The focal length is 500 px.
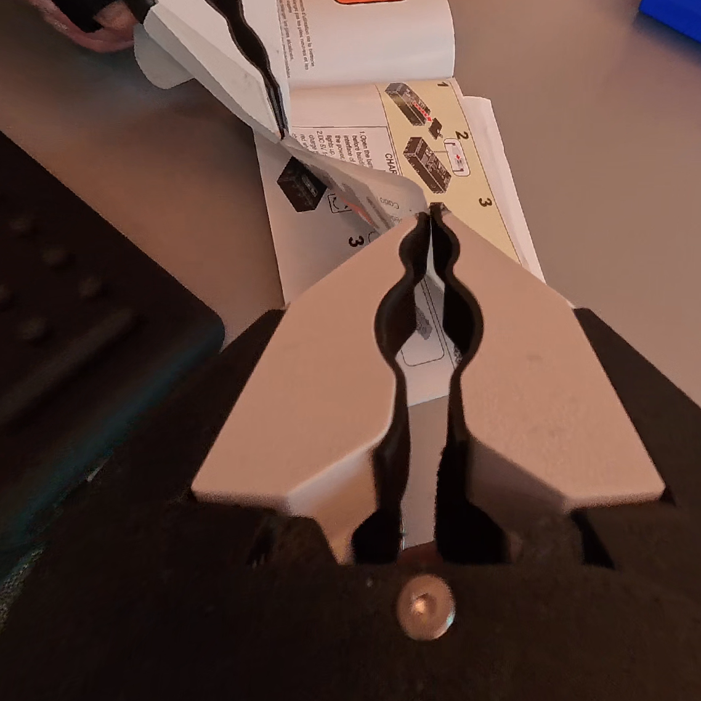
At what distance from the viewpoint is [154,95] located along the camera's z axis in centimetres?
27.3

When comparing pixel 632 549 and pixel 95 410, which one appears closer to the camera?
pixel 632 549

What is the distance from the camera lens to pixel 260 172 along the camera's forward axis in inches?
10.03

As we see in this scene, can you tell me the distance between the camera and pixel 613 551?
0.193 ft

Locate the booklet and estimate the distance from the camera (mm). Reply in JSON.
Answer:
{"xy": [384, 31], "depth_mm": 258}

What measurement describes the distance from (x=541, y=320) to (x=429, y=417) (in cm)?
13.1

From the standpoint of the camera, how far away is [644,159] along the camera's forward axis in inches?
10.39

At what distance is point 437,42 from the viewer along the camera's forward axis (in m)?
0.262

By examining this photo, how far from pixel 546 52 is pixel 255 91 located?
0.219 metres

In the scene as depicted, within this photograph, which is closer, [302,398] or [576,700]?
[576,700]

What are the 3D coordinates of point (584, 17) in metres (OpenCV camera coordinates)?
(0.171, -0.244, 0.307)

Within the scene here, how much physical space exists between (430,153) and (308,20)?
0.101 m

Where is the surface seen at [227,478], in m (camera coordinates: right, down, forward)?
(-0.015, 0.016, 0.073)

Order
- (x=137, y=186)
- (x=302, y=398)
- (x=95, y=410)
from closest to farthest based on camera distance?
(x=302, y=398), (x=95, y=410), (x=137, y=186)

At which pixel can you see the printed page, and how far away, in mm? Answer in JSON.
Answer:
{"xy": [454, 159], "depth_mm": 259}

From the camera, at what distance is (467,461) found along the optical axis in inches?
2.90

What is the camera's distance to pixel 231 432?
0.078m

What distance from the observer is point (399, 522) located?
0.651ft
